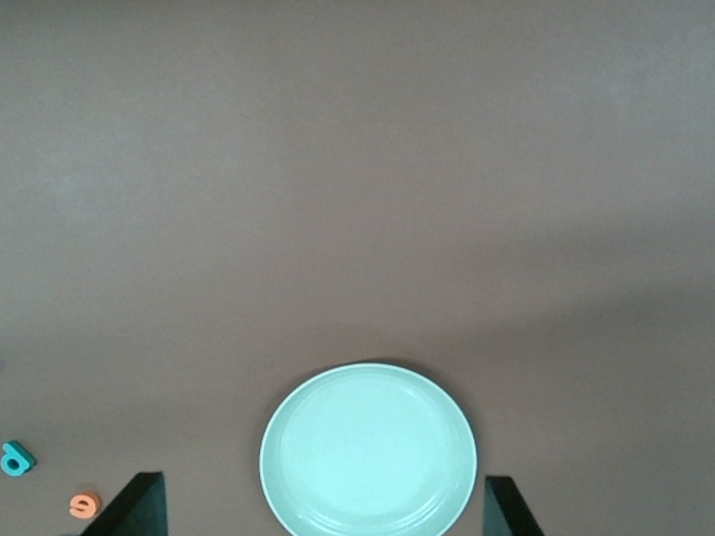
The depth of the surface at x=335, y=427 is 50 centimeters.
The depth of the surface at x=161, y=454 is 51 centimeters.
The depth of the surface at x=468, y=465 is 49 centimeters.
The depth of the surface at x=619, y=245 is 48 centimeters.
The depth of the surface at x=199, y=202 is 48 centimeters.
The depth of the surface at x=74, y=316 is 49 centimeters.
